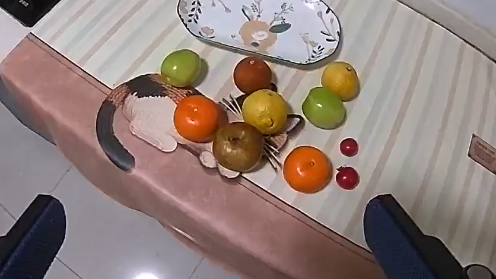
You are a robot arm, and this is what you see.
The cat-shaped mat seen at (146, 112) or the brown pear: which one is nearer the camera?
The brown pear
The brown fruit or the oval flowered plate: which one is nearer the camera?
The brown fruit
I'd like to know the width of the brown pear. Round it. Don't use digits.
Seven centimetres
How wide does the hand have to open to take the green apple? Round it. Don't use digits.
Six centimetres
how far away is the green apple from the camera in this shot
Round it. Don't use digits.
Fifty-two centimetres
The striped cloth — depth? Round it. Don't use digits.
Fifty-eight centimetres
